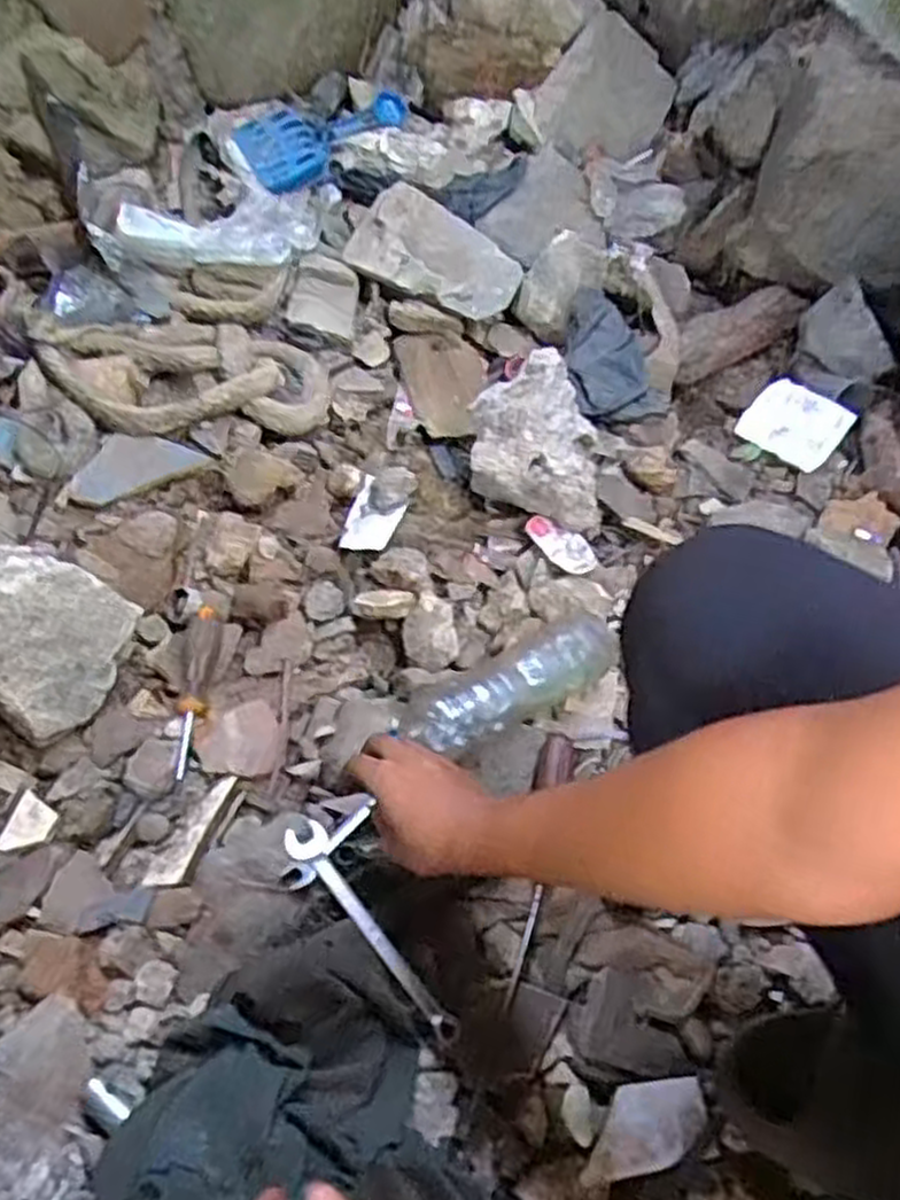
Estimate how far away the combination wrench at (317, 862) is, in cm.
65.2
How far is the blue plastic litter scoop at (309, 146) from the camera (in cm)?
114.4
